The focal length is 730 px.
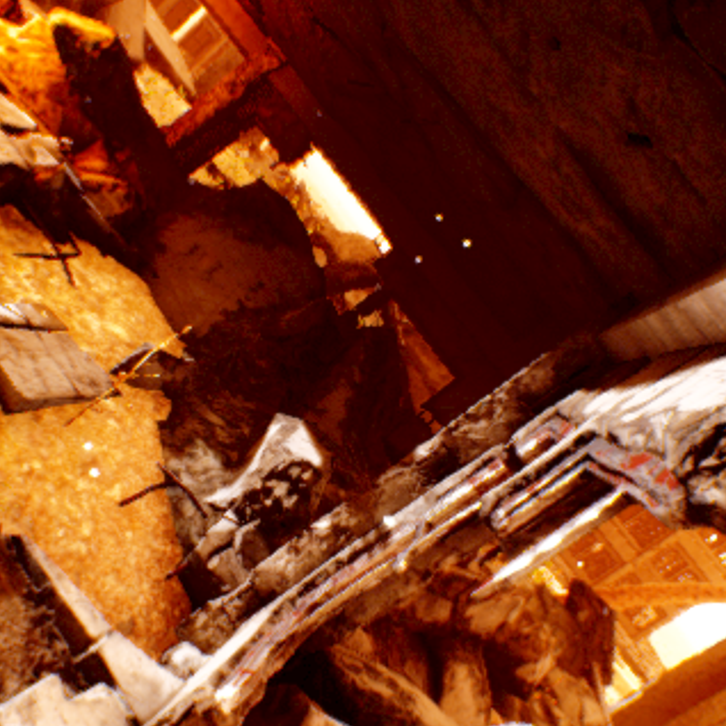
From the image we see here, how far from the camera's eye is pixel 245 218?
7.76 metres

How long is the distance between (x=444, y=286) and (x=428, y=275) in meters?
0.23

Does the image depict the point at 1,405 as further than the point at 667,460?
Yes

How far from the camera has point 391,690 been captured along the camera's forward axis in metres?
3.93

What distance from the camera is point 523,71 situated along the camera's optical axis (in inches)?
107

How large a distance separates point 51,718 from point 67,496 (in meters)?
1.80

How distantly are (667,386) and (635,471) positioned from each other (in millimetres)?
414

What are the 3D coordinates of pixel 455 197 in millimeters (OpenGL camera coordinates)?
(843, 1543, -7033)

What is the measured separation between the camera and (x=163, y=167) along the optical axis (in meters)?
8.42

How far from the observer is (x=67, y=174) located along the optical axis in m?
5.87

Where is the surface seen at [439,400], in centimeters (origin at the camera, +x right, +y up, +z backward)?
(88, -46, -879)

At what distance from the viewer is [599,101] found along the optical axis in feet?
7.56

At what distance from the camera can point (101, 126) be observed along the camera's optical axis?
7324 millimetres

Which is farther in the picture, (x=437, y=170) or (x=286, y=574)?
(x=437, y=170)

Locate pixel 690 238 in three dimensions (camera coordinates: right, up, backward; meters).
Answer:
(1.04, 0.39, -2.45)

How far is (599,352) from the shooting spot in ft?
12.1

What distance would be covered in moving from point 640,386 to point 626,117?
0.78 meters

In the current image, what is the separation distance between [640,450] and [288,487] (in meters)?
3.13

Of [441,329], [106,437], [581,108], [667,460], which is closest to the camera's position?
[667,460]

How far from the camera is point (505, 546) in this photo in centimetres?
219

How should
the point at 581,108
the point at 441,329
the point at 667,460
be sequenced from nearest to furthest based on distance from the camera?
1. the point at 667,460
2. the point at 581,108
3. the point at 441,329

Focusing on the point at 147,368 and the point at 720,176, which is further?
the point at 147,368

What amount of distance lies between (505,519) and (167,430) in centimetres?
345
